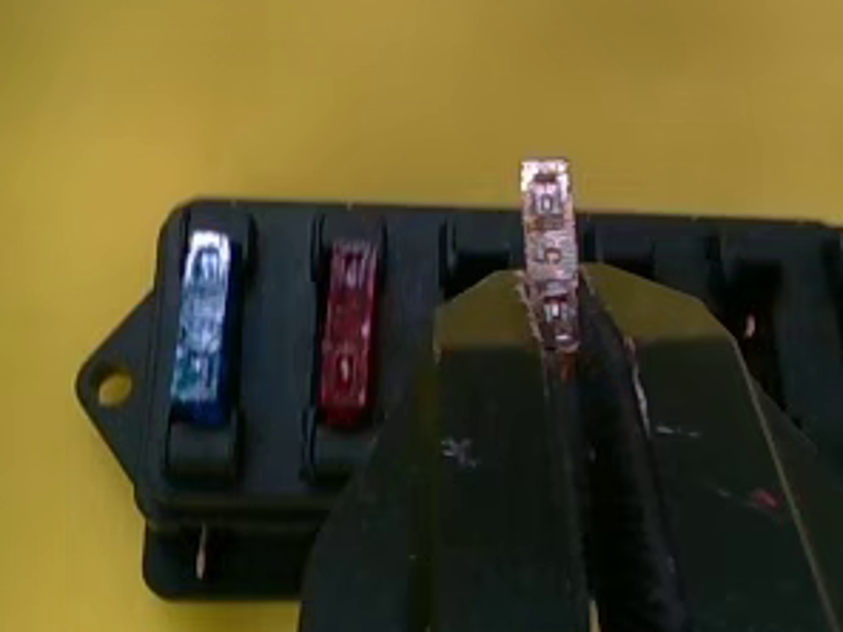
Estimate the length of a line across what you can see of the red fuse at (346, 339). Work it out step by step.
True size ≈ 2.2 cm
Edge pixels: (340, 424), (355, 240)
Size in pixels = √((355 − 340)² + (424 − 240)²) = 185 px
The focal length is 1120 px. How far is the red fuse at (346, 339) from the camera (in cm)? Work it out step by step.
Depth = focal length × true size / size in pixels = 1120 × 2.2 / 185 = 13.3 cm
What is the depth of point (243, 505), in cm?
12.4
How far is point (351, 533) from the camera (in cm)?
6.6
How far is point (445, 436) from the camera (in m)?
0.068
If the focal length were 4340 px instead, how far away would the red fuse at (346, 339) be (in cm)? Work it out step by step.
Depth = focal length × true size / size in pixels = 4340 × 2.2 / 185 = 51.6 cm
